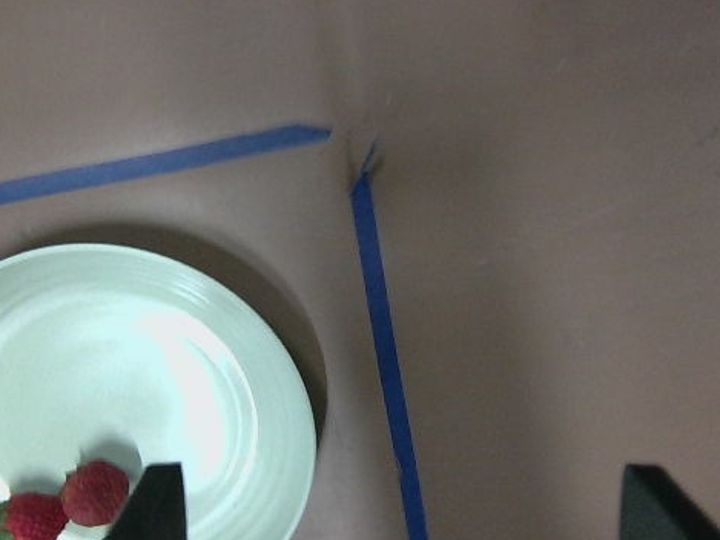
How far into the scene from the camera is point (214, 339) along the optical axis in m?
0.341

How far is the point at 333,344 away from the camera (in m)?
0.351

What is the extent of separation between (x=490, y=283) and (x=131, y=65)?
192 millimetres

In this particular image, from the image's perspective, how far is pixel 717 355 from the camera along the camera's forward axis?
35.7cm

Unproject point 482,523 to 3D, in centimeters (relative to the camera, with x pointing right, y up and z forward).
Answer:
(6.4, -13.3, 38.1)

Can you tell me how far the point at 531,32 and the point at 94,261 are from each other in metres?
0.220

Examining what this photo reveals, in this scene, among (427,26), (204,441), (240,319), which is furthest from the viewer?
(204,441)

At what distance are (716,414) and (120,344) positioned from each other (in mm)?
297

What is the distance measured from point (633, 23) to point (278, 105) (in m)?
0.159

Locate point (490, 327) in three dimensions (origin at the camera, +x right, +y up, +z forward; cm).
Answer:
(6.3, -2.8, 35.1)

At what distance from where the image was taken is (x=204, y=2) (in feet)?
0.999

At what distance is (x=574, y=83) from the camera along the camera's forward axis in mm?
319

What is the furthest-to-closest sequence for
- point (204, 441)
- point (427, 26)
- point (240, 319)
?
point (204, 441)
point (240, 319)
point (427, 26)

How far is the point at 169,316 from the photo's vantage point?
0.339m

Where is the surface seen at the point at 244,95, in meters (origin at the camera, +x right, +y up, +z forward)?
(-0.051, 0.078, 0.316)

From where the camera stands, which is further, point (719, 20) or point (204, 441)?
point (204, 441)

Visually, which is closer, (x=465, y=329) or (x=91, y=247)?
(x=91, y=247)

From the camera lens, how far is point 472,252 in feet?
1.115

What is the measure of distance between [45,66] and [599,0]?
24.3cm

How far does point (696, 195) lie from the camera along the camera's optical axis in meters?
0.335

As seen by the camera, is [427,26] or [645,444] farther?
[645,444]

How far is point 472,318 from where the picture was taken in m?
0.349

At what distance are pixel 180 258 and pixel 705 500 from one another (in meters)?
0.295
